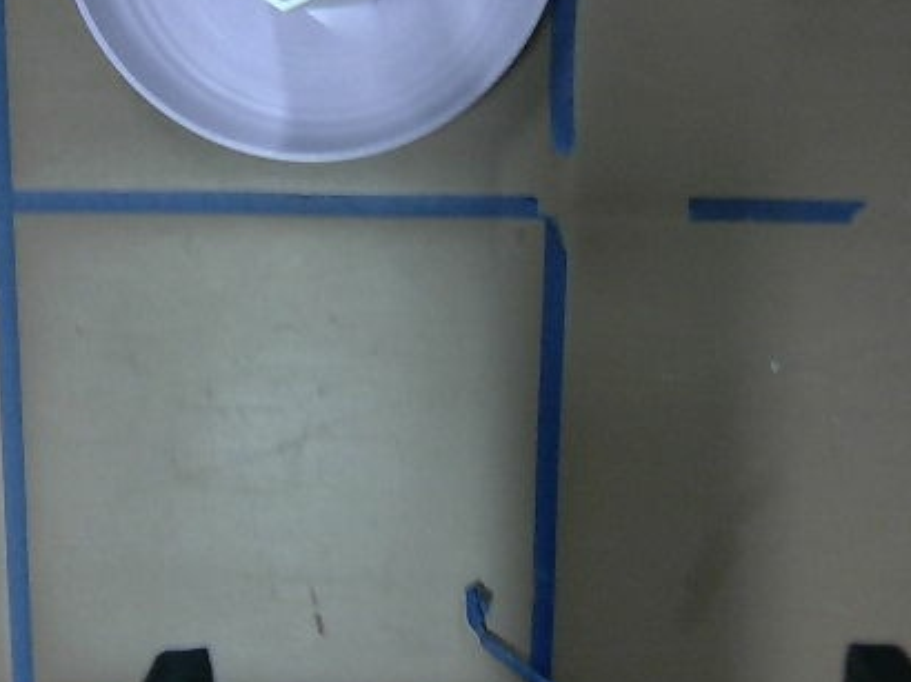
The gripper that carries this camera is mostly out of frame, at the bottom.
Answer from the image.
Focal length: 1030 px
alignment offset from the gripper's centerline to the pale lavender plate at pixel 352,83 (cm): 5.6 left and 11.1 up
